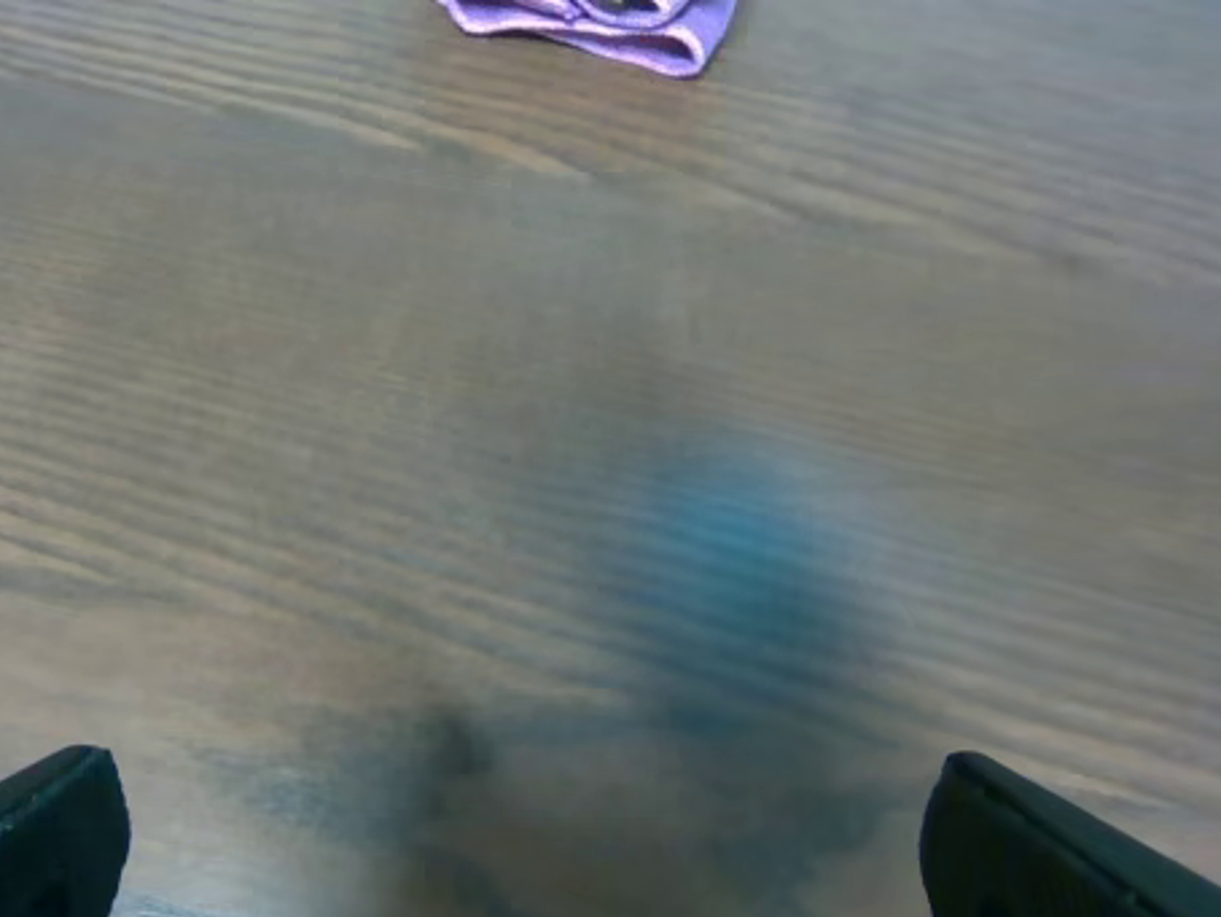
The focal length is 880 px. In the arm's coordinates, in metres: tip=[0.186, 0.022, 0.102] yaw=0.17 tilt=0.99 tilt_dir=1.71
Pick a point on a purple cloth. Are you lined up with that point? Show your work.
Purple cloth: at (633, 41)
Where the gripper would land, going straight down: (482, 899)
Gap right in the picture ≈ 0.049 m
Gap up in the picture ≈ 0.301 m
Picture right, in the arm's axes = (cos(yaw), sin(yaw)) = (cos(0.17), sin(0.17)) = (0.986, 0.169)
Picture up, in the arm's axes = (-sin(yaw), cos(yaw)) = (-0.169, 0.986)
Move = gap right * picture right + gap up * picture up = 0.049 * (0.986, 0.169) + 0.301 * (-0.169, 0.986) = (-0.003, 0.305) m
New position = tip + move = (0.186, 0.022) + (-0.003, 0.305) = (0.183, 0.327) m
Distance to move = sqrt((-0.003)^2 + 0.305^2) = 0.305 m
Lined up (within 0.02 m)? 0.305 >= 0.02, so no
